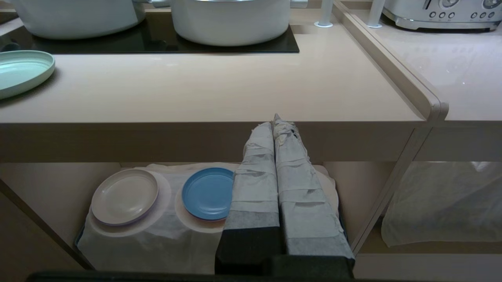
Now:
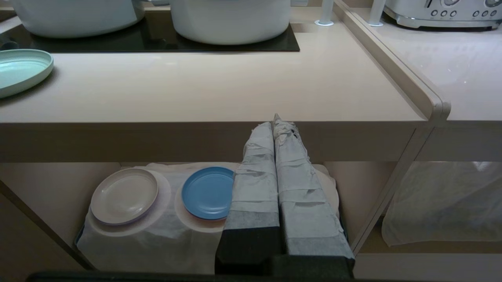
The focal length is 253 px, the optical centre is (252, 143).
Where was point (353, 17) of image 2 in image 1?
[352, 18]
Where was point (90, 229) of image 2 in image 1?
[90, 229]
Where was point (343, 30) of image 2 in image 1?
[342, 32]
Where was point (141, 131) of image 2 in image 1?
[142, 131]
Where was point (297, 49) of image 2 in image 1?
[296, 50]
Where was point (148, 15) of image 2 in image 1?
[148, 16]
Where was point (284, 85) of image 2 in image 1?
[284, 86]
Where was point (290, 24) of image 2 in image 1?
[290, 26]
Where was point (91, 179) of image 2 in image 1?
[91, 180]
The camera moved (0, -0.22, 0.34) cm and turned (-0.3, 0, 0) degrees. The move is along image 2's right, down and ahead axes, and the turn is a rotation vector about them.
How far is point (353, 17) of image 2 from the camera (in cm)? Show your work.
Match in image 1: (352, 18)
Lens distortion: small
Corrected for the turn = (352, 18) rotated by (0.3, 0, 0) degrees = (352, 16)
Disparity in x = 352 - 353 = -1 px, too small to triangulate
Estimated depth ≈ 70.5 cm
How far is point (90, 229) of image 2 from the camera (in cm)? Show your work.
Match in image 1: (90, 229)
Lens distortion: small
Corrected for the turn = (90, 229) rotated by (0.3, 0, 0) degrees = (90, 228)
Disparity in y = 228 - 229 = -1 px, too small to triangulate
Estimated depth ≈ 70.8 cm
